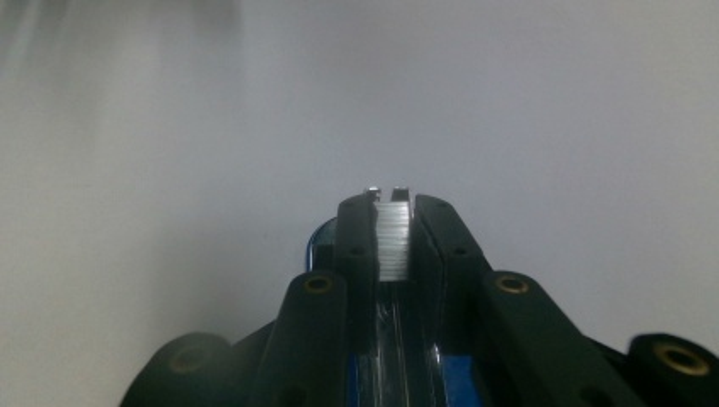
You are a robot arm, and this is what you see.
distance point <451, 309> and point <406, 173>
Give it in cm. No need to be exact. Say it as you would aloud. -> Ten centimetres
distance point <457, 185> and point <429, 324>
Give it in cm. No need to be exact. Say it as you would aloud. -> Ten centimetres
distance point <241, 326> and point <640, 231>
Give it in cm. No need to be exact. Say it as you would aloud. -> Seventeen centimetres
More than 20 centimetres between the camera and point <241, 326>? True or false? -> False
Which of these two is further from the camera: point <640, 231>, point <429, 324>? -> Point <640, 231>
